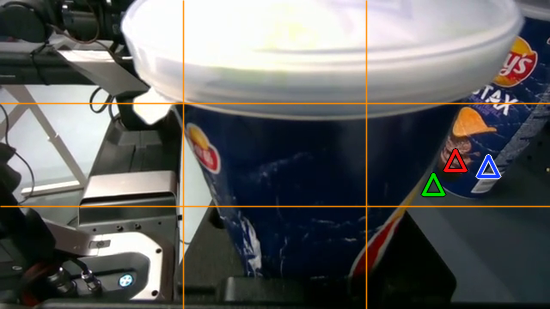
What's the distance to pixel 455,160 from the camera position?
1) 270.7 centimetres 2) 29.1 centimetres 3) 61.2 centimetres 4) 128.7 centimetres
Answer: 2) 29.1 centimetres
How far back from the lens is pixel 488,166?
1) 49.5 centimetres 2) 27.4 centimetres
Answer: 2) 27.4 centimetres
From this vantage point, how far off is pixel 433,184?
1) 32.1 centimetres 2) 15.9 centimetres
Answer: 1) 32.1 centimetres
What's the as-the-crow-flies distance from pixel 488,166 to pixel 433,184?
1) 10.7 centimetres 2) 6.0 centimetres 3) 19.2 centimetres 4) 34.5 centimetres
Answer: 2) 6.0 centimetres
